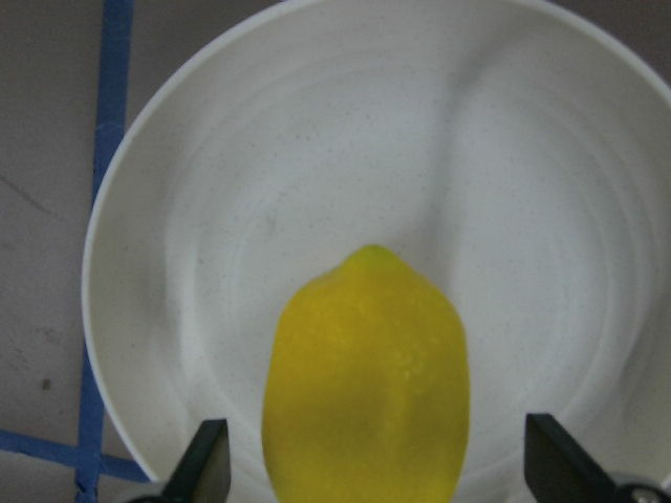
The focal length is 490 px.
Camera-to-lemon seen at <366, 377> range (inches)? Number only.

4.7

What distance separates the lemon seen at <366, 377> from pixel <566, 178> (inches)? Number only.

3.5

what depth is pixel <640, 150> at
In inches, please. Number only.

5.5

How far away does pixel <476, 93> sit from the point where this was shot (inches)? Number only.

5.8

Tell me if pixel <319, 298> is farther away than pixel <603, 425>. Return a boolean.

False

please estimate depth for pixel <376, 87>
In inches, please. Number only.

5.8

